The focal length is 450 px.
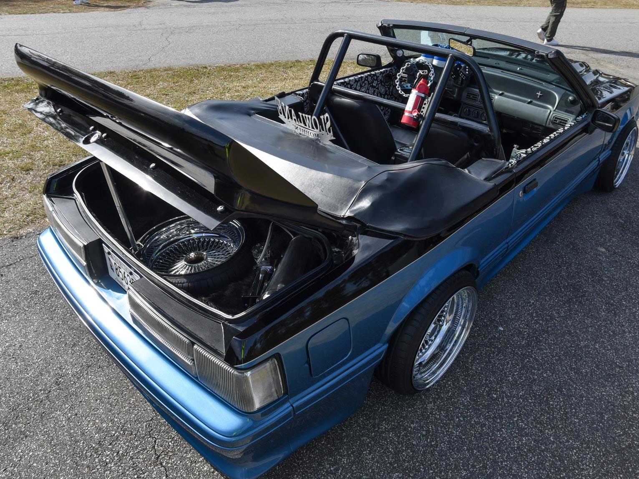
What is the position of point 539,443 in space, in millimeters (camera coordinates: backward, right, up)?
(-2002, 1029, -951)

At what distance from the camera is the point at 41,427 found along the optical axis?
2.20 m

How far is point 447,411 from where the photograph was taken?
2.18 metres

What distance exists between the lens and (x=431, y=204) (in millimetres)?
1837

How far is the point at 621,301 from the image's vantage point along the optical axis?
278cm

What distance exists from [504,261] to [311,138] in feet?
4.63

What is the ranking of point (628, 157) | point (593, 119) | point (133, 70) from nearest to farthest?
point (593, 119) → point (628, 157) → point (133, 70)

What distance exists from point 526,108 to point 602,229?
3.98 feet

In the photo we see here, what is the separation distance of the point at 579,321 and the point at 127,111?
8.79 feet

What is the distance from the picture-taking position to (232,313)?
195cm

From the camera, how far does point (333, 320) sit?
1649mm

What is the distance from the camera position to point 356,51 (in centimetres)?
831

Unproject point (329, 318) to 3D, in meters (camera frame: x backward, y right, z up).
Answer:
(-1.63, 0.04, -0.29)

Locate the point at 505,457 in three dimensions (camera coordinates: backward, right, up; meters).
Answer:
(-1.96, 0.85, -0.99)

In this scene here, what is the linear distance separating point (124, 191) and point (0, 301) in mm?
1226

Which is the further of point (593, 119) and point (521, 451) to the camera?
point (593, 119)

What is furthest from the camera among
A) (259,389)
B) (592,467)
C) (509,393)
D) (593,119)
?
(593,119)

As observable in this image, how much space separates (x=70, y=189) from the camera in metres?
2.41

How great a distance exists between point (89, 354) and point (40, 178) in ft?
7.96

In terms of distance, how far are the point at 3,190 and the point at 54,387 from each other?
8.09 ft

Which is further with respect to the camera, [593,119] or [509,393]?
[593,119]

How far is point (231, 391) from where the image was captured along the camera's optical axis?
5.03ft

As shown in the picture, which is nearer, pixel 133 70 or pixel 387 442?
pixel 387 442
